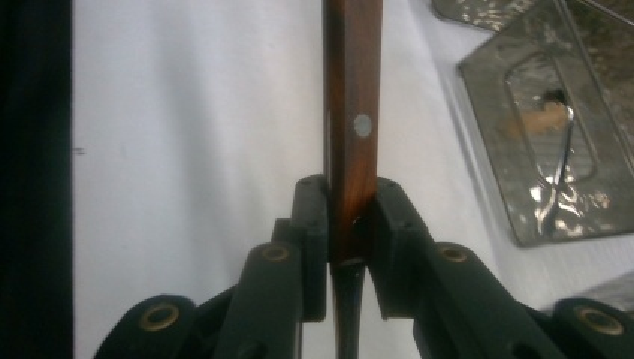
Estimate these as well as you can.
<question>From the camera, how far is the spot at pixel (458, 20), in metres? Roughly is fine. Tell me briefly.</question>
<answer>Along the camera's viewing axis, the spot at pixel (458, 20) is 0.28 m out.</answer>
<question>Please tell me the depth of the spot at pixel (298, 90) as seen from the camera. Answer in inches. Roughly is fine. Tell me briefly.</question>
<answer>Seen from the camera, the spot at pixel (298, 90) lies at a depth of 7 in.</answer>
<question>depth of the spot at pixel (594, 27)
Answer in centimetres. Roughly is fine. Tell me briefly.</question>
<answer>The distance from the camera to the spot at pixel (594, 27) is 24 cm.</answer>
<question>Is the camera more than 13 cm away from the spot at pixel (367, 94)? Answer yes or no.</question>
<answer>no</answer>
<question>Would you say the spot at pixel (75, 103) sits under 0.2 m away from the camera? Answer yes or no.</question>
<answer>yes</answer>
